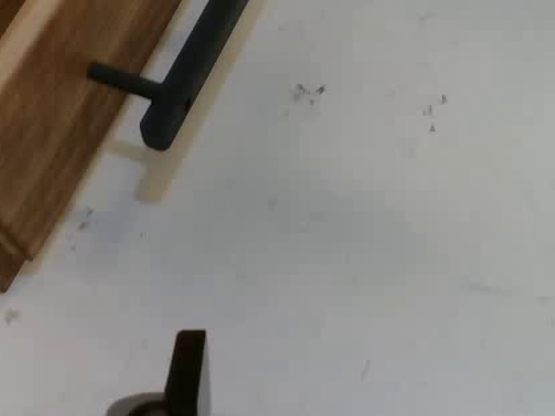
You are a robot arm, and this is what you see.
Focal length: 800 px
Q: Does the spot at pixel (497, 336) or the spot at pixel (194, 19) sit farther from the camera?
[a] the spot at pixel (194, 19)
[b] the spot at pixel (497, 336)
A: a
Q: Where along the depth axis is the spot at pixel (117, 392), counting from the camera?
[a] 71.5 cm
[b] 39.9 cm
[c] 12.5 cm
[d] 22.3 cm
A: b
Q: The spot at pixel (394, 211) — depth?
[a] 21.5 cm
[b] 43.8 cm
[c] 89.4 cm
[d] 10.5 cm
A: b
